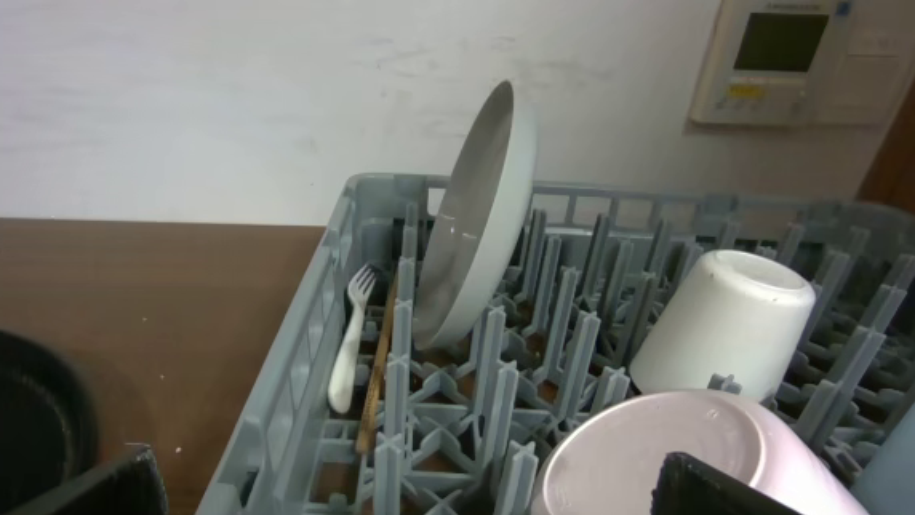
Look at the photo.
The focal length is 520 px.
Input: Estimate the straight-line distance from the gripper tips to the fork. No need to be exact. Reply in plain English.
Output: Straight-line range from the fingertips to the fork: 14 inches.
